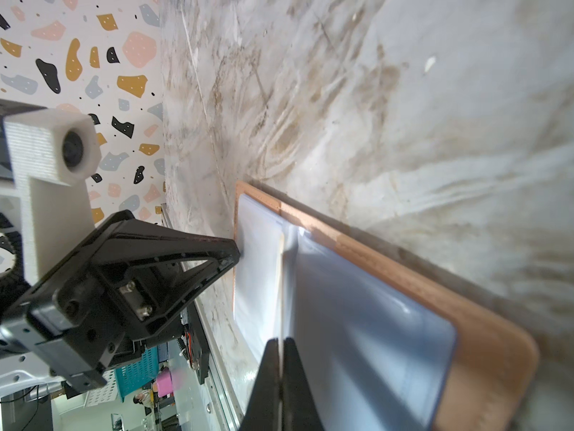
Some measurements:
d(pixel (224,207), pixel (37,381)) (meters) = 0.307
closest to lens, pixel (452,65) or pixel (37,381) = pixel (452,65)
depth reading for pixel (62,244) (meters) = 0.137
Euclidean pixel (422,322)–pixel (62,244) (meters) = 0.182
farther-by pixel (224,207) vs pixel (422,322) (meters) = 0.148
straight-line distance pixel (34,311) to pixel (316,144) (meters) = 0.149
